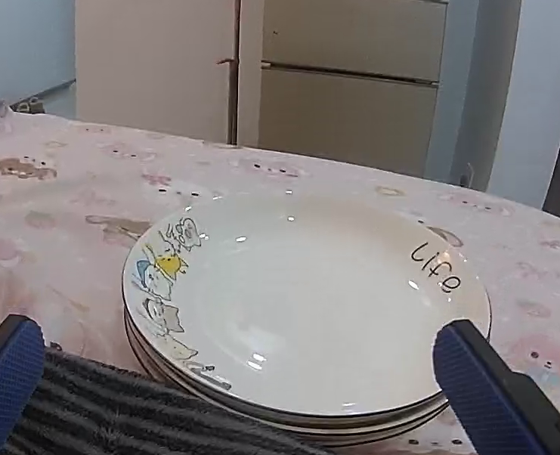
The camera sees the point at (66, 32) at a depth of 324.6 cm.
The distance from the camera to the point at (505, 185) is 138.4 cm.
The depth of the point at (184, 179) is 45.7 cm.
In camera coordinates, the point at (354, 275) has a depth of 28.2 cm.
